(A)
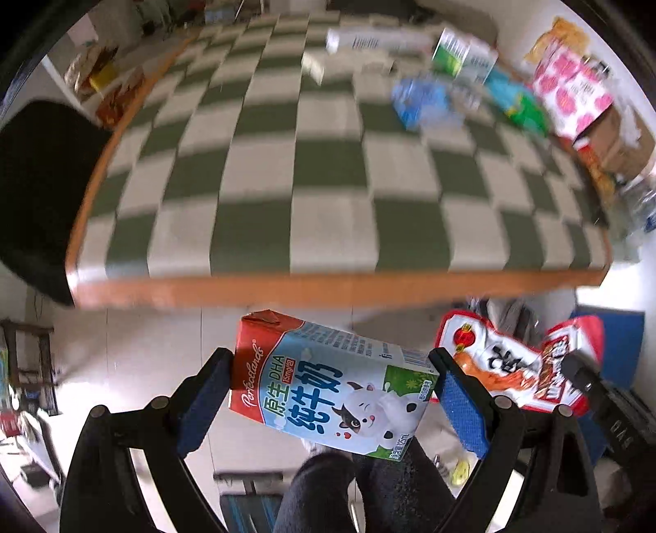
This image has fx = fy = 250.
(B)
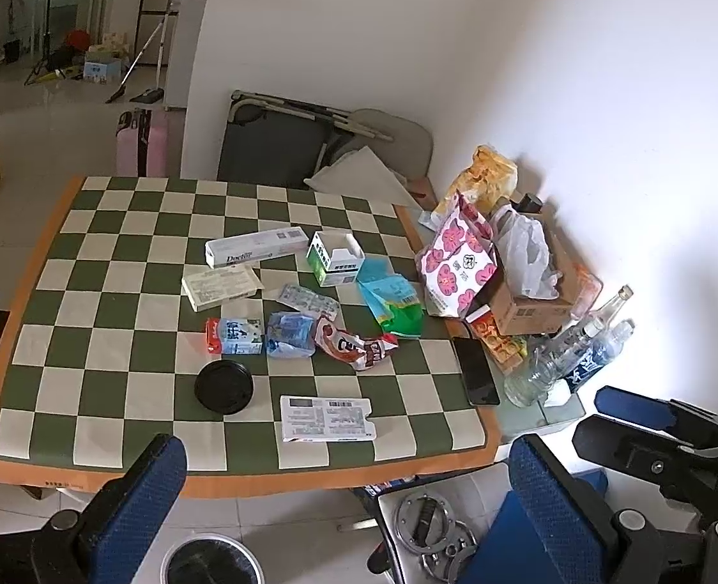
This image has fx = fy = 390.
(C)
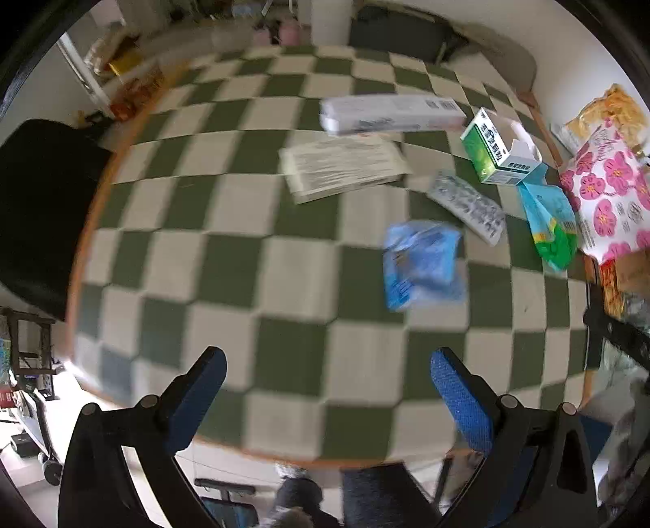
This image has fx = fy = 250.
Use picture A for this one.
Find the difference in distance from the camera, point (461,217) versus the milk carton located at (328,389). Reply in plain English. 12.0cm.
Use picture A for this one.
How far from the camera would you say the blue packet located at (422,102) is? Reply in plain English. Roughly 23.4cm.
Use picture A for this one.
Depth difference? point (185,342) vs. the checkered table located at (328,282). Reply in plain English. Depth difference is 63.4cm.
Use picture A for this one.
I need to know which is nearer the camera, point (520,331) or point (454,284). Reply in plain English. Point (454,284) sits closer.
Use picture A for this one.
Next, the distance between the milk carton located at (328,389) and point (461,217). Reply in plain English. Just about 20.5cm.
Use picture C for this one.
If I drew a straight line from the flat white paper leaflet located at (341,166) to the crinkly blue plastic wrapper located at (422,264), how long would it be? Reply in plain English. Around 13.9cm, point to point.
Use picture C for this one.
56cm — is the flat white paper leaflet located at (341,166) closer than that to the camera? yes
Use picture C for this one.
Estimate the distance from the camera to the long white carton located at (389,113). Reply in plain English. I'd say 26.3cm.
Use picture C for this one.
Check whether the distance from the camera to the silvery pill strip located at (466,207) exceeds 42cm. no
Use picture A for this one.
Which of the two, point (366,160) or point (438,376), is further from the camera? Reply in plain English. It's point (366,160).
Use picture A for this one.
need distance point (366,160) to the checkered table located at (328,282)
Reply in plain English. About 12.5cm, straight-line.
